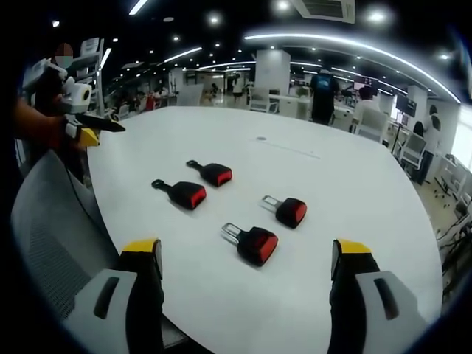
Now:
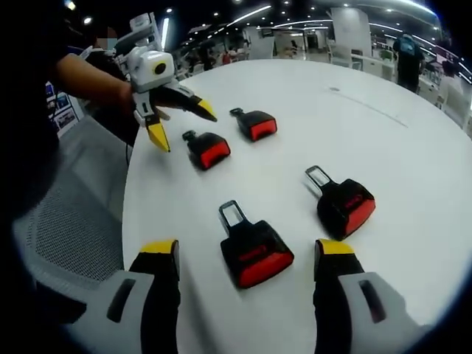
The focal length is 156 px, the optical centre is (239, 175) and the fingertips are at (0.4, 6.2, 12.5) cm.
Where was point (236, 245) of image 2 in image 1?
[247, 241]
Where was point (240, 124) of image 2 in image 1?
[203, 174]
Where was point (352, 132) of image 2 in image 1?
[282, 171]
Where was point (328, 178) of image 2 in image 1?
[276, 200]
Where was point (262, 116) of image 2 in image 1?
[220, 167]
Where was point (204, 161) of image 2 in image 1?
[192, 203]
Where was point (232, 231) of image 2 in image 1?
[239, 237]
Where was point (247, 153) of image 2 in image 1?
[217, 195]
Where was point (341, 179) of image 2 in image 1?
[283, 199]
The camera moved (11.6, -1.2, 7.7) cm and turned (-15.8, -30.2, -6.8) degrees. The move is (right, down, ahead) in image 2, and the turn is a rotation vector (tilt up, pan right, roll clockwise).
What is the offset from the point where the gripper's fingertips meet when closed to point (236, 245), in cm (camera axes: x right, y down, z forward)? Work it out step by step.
In image 1: (247, 241)
Lens distortion: small
Corrected for the turn = (247, 241) rotated by (15.8, 30.2, 6.8) degrees = (330, 206)
Disparity in x = 330 - 236 = 94 px
Pixels from centre = 330 - 239 = 91 px
Depth = (focal length * move right - pixels from centre * move ahead) / disparity = (156 * 11.6 - 91 * 7.7) / 94 = (1809.6 - 700.7) / 94 = 1108.9 / 94 = 11.8 cm
Right of the camera ~ -0.3 cm
Down from the camera ~ 5.7 cm
Offset = (right, down, depth) - fingertips = (-0.3, 5.7, 11.8) - (0.4, 6.2, 12.5) = (-0.7, -0.5, -0.7) cm
If I closed now, would that point be between the fingertips? yes
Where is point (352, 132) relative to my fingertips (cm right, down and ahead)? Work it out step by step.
In image 1: (282, 171)
Lens distortion: too large to triangulate
Depth by eye ~ 21.0 cm
Right of the camera ~ 19.5 cm
Down from the camera ~ -7.4 cm
Offset = (right, down, depth) - fingertips = (19.5, -7.4, 21.0) - (0.4, 6.2, 12.5) = (19.1, -13.6, 8.5) cm
If I closed now, would that point be between the fingertips? no
